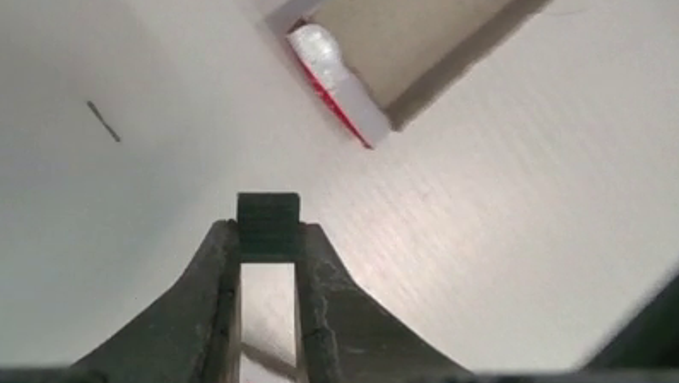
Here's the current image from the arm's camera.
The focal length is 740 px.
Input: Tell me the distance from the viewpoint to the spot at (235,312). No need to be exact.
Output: 10 cm
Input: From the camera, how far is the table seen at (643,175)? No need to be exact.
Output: 23 cm
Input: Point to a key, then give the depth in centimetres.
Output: I can't see the key here.
